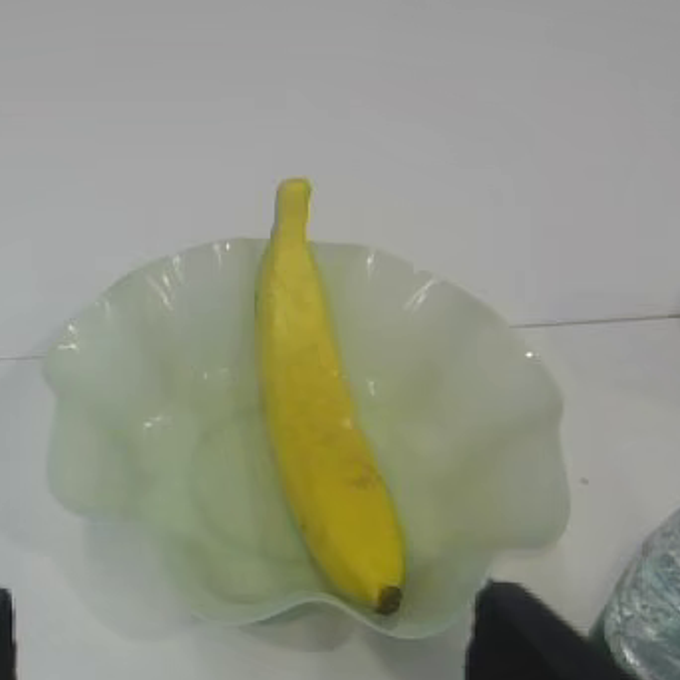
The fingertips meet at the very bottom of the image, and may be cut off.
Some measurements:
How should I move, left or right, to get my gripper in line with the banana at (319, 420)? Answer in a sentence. To reach the banana at (319, 420), the hand has to go right.
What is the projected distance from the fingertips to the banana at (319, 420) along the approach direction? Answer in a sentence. The fingertips would draw even with the banana at (319, 420) after a forward move of 29.0 cm.
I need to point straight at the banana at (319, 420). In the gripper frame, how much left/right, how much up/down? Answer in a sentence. To line the gripper up with the banana at (319, 420) in its own frame, it should move 3.7 cm right and 8.9 cm down.
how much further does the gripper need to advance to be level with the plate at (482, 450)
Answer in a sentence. The gripper's remaining advance to be level with the plate at (482, 450) is 29.0 cm.
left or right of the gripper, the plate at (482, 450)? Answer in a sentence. Aligning the TCP with the plate at (482, 450) requires a shift to the right.
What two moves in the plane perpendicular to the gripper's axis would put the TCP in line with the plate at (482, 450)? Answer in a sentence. The sideways and vertical offset from the gripper's axis to the plate at (482, 450) is 10.9 cm right and 10.3 cm down.
